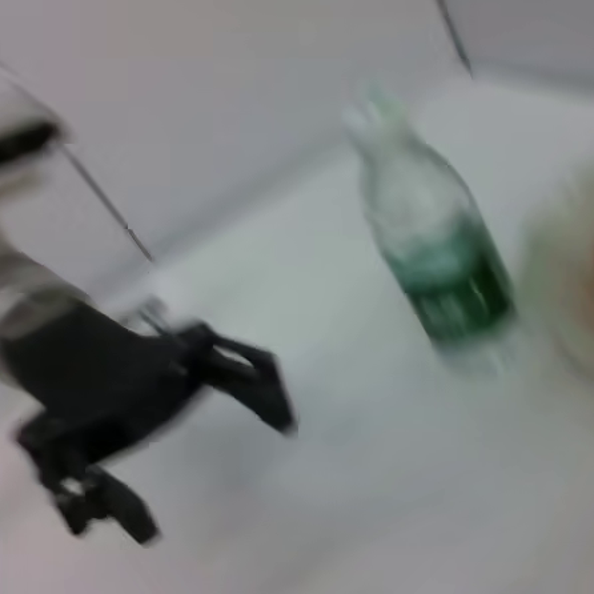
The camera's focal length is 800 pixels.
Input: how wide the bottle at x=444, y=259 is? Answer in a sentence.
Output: I'd estimate 2.3 in.
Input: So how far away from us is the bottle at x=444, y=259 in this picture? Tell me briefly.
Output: Estimated at 17.2 in.
